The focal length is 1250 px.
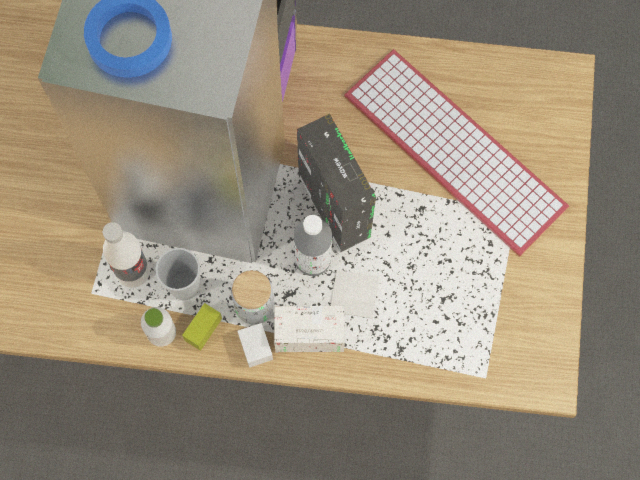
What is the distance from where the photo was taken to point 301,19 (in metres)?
3.234

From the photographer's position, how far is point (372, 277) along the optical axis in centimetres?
218.6

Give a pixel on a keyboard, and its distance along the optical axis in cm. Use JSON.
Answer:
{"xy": [457, 152], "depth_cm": 224.3}

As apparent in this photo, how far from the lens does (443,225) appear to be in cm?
222.0

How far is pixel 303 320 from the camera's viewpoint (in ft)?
6.864

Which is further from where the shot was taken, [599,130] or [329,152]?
[599,130]

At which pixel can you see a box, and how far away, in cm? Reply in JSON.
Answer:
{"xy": [335, 182], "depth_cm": 200.6}

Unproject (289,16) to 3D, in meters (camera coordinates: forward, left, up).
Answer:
(2.111, 0.052, 0.378)

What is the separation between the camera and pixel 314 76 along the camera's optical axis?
2.305 metres

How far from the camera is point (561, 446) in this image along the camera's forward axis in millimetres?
2910

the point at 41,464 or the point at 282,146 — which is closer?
the point at 282,146

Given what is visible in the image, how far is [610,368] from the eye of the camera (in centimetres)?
296.5

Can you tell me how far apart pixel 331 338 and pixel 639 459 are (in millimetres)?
1145

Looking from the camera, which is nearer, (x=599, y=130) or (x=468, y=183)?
(x=468, y=183)

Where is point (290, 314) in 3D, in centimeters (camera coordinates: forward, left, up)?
(209.5, 4.9, -12.5)

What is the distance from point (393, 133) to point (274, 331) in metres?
0.438

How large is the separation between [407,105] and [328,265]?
337 mm

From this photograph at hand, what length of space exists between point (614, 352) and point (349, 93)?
3.580 ft

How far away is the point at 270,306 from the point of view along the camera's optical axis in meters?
2.107
